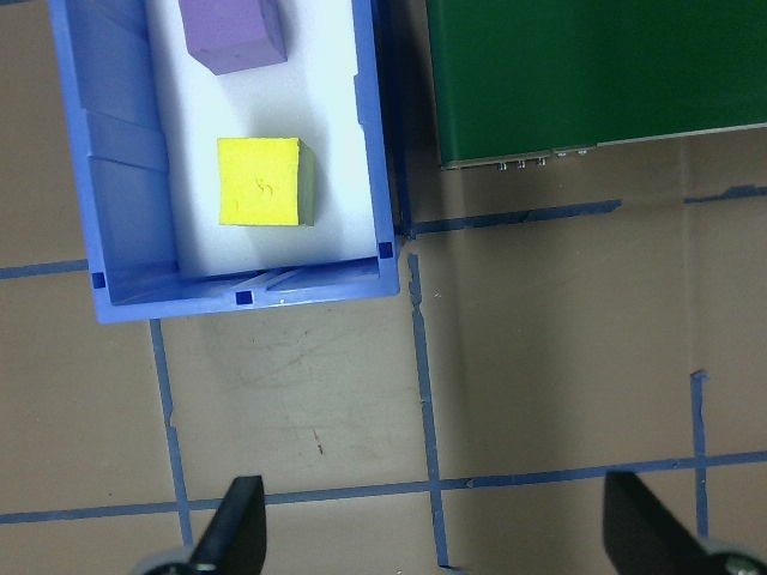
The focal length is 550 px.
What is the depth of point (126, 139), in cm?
40.8
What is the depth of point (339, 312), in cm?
50.3
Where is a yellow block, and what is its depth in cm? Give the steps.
Position in the image: (259, 167)
Endpoints: (260, 138), (260, 224)
Size in pixels = 224 − 138 = 86 px
Actual size ≈ 6.2 cm
Distance from the camera = focal length × actual size / size in pixels = 550 × 6.2 / 86 = 39.7 cm
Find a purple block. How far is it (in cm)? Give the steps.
Position in the image: (233, 35)
Endpoints: (186, 40), (279, 24)
Size in pixels = √((279 − 186)² + (40 − 24)²) = 94 px
Actual size ≈ 7.2 cm
Distance from the camera = focal length × actual size / size in pixels = 550 × 7.2 / 94 = 42.1 cm
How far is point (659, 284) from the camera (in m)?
0.48
